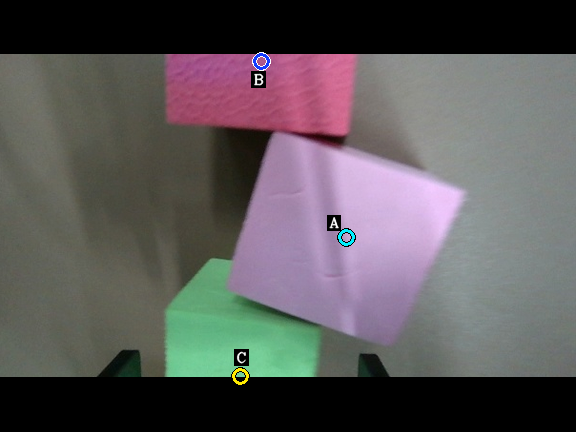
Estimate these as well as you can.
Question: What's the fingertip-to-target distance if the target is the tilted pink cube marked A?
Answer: 0.081 m.

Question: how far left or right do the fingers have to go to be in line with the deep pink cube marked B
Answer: Right by 0.007 m.

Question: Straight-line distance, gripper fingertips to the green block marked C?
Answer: 0.021 m.

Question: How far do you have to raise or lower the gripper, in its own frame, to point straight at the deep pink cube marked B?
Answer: Up by 0.119 m.

